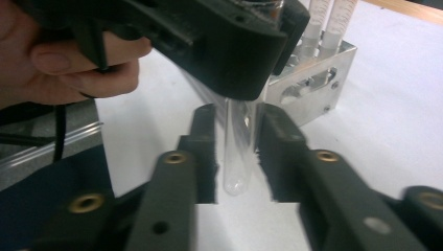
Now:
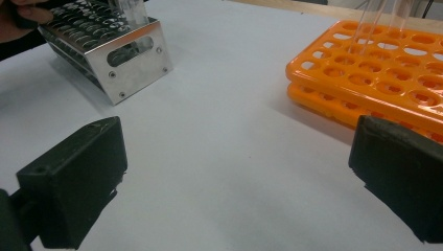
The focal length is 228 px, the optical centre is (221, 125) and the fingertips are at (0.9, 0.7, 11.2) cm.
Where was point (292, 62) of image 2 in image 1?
out of view
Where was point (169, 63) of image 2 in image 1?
[335, 100]
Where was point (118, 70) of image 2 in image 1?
[285, 107]
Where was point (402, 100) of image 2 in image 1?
out of view
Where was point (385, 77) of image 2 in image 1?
out of view
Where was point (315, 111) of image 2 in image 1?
out of view
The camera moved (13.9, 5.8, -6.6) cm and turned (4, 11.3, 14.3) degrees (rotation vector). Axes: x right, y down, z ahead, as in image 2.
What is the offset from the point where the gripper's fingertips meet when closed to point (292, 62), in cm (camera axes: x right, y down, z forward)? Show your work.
Same point in image 1: out of view, so can't triangulate
Depth by eye ≈ 22.4 cm
Right of the camera = (x - centre x) × depth / focal length = (292 - 221) × 22.4 / 228 = 7.0 cm
Down from the camera = (y - centre y) × depth / focal length = (62 - 125) × 22.4 / 228 = -6.2 cm
From the fingertips = (right, down, depth) - fingertips = (7.0, -6.2, 22.4) - (0.9, 0.7, 11.2) = (6.1, -6.9, 11.2) cm
Between the fingers? no
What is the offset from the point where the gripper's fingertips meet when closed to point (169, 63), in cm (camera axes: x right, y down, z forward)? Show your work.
Same point in image 1: (335, 100)
Lens distortion: small
Without the rotation = (335, 100) rotated by (-4, -11.3, -14.3) degrees = (276, 97)
Parallax in x = 276 - 169 = 107 px
Pixels from centre = 276 - 221 = 55 px
Depth = (focal length × move right - pixels from centre × move ahead) / parallax = (228 × 13.9 - 55 × (-6.6)) / 107 = (3169.2 - (-363)) / 107 = 3532.2 / 107 = 33.0 cm
Right of the camera = (x - centre x) × depth / focal length = (169 - 221) × 33.0 / 228 = -7.5 cm
Down from the camera = (y - centre y) × depth / focal length = (63 - 125) × 33.0 / 228 = -9.0 cm
From the fingertips = (right, down, depth) - fingertips = (-7.5, -9.0, 33.0) - (0.9, 0.7, 11.2) = (-8.4, -9.7, 21.8) cm
Between the fingers? no
